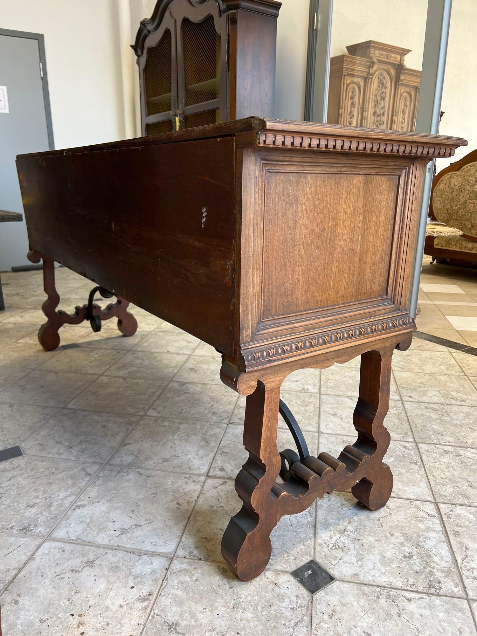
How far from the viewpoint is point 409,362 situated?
8.14 feet

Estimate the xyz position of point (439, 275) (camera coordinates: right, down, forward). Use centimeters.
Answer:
(206, -43, 482)

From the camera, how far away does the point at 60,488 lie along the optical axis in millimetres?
1438

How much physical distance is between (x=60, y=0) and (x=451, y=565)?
18.0 ft

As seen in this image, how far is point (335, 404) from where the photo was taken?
1987 millimetres

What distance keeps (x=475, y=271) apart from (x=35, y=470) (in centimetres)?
488

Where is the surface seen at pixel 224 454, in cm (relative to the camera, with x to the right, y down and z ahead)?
(-5, 47, 161)

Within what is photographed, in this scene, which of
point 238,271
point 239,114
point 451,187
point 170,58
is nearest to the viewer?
point 238,271

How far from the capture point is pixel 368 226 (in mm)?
1060

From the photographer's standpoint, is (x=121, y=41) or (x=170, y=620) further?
(x=121, y=41)

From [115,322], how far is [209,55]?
6.12 feet

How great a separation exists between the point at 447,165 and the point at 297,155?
6.19 metres

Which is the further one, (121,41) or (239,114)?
(121,41)

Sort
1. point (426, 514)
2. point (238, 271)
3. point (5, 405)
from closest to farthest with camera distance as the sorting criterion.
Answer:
point (238, 271) → point (426, 514) → point (5, 405)

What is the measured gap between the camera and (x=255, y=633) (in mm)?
958

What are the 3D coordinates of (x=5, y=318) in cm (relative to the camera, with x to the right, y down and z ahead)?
(-159, 0, 320)

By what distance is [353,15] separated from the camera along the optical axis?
317 cm

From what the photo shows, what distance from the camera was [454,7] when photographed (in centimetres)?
333

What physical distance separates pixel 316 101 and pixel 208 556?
10.4 feet

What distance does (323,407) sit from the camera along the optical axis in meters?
1.96

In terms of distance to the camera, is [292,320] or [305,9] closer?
[292,320]

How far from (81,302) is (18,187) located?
2.06 metres

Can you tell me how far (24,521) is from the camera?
1289 mm
